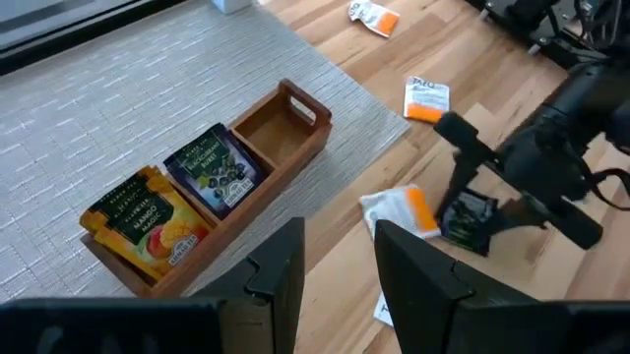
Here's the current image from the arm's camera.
Q1. How far should the end effector advance along its axis to be level with the wooden tray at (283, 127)? Tell me briefly.
A1. 29.0 centimeters from the fingertips.

Q2. Lateral shift needed to align the end effector with the wooden tray? Tell me briefly.
A2. 5.3 centimeters to the left, approximately.

